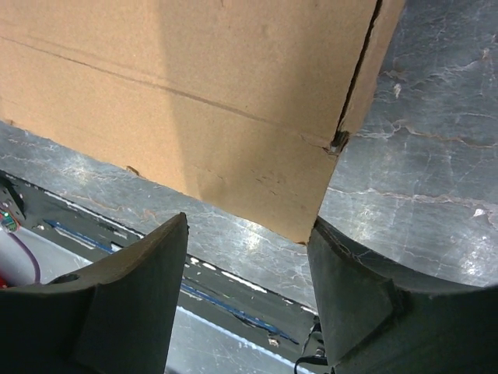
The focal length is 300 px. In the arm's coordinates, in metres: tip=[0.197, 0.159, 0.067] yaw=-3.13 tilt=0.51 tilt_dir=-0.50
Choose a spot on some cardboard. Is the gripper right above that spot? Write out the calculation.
Cardboard: at (232, 101)
Spot straight below the gripper: (285, 164)
Gap right in the picture ≈ -0.001 m
Gap up in the picture ≈ 0.064 m
Picture right, in the arm's axes = (cos(yaw), sin(yaw)) = (cos(-3.13), sin(-3.13)) = (-1.000, -0.012)
Picture up, in the arm's axes = (-sin(yaw), cos(yaw)) = (0.012, -1.000)
Move = gap right × picture right + gap up × picture up = -0.001 × (-1.000, -0.012) + 0.064 × (0.012, -1.000) = (0.002, -0.064) m
Goal = tip + move = (0.197, 0.159) + (0.002, -0.064) = (0.199, 0.095) m
Distance to move = √(0.002² + (-0.064)²) = 0.064 m
Lined up (within 0.02 m)? 0.064 ≥ 0.02, so no
